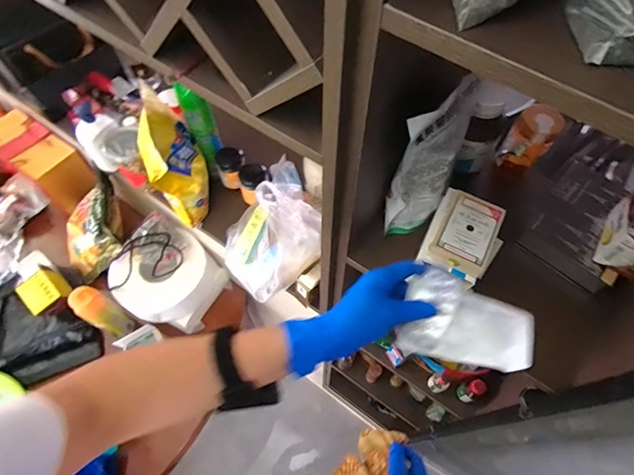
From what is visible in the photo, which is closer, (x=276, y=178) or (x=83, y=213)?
(x=276, y=178)

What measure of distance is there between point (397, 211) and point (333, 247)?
0.109 meters

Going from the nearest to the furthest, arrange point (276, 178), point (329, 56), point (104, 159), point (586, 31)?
point (586, 31) < point (329, 56) < point (276, 178) < point (104, 159)

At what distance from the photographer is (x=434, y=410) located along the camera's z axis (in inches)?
44.33

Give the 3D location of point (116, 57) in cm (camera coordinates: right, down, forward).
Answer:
(-55.0, -49.7, 113.5)

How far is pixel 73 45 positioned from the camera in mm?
1170

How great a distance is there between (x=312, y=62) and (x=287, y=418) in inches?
59.86

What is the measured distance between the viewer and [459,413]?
0.872 m

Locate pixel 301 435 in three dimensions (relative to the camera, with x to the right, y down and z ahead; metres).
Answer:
(-0.057, 0.782, 1.574)

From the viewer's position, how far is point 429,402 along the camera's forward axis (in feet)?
3.963

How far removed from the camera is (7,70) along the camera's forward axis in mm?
1061

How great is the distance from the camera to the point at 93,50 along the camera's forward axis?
1.112 meters

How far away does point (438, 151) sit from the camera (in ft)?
1.667

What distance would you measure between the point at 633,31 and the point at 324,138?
0.251 m

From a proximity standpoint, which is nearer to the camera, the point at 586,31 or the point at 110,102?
the point at 586,31

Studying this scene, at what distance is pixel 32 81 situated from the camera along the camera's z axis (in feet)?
3.505

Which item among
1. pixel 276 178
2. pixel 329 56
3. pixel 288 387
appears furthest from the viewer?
pixel 288 387

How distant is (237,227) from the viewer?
0.923 metres

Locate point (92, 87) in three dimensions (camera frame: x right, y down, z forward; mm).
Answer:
(-560, -376, 1034)

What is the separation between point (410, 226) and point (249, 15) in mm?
363

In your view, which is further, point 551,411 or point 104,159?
point 104,159

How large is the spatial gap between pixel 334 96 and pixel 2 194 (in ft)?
4.362

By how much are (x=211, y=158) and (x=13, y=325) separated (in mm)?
715
